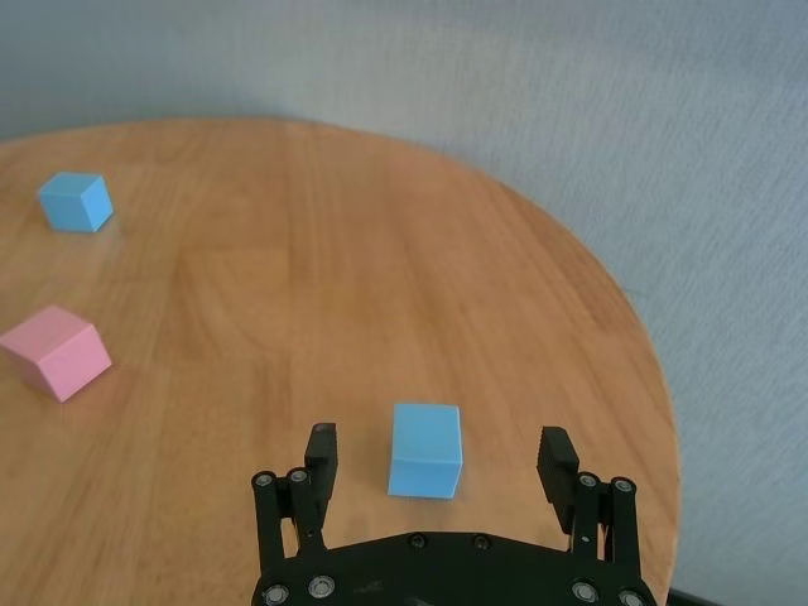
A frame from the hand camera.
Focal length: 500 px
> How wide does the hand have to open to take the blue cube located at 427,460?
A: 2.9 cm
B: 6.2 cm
A
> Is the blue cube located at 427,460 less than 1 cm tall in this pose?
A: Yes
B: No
B
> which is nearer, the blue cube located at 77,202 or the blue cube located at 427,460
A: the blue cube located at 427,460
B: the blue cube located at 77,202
A
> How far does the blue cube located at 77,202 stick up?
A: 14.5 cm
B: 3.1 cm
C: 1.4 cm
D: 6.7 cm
B
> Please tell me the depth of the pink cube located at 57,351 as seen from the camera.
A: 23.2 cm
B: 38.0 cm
A
